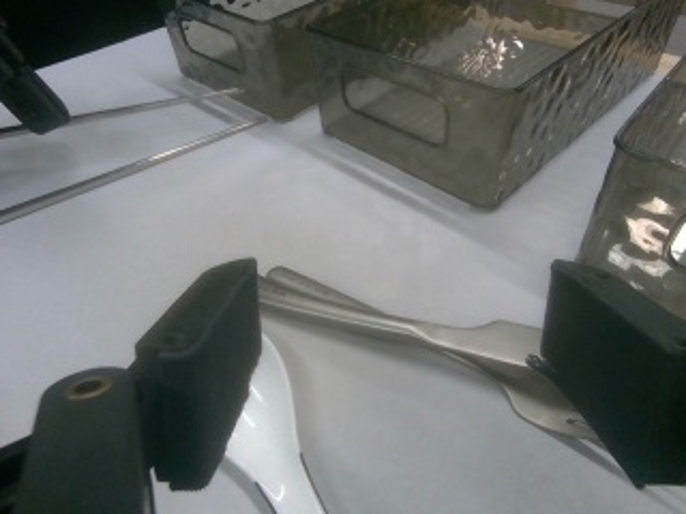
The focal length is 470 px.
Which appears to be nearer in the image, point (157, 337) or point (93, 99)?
point (157, 337)

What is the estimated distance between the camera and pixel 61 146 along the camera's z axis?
36.7 cm

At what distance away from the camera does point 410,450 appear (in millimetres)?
182

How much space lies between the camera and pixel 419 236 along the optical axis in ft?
0.873

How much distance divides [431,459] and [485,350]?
5.2 centimetres

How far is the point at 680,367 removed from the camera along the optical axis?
6.5 centimetres

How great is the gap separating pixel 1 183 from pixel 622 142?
0.387 m

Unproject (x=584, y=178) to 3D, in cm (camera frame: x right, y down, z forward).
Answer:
(15.4, -5.0, 29.1)

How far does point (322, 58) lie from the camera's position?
304mm

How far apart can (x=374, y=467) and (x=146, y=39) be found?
514mm

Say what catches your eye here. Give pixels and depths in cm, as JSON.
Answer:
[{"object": "spoon", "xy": [264, 427], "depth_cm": 19.4}, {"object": "knife", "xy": [389, 315], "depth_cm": 22.3}]

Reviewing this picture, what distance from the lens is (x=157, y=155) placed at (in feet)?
1.141

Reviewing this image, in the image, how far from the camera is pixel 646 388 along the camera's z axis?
7.0 centimetres

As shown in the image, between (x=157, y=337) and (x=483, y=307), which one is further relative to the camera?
(x=483, y=307)

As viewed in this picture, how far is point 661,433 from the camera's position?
69 mm

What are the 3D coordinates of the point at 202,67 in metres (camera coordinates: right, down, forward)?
(-0.120, -0.163, 0.403)

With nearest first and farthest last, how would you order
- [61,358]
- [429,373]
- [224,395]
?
1. [224,395]
2. [429,373]
3. [61,358]

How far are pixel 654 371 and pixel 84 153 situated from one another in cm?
39.1
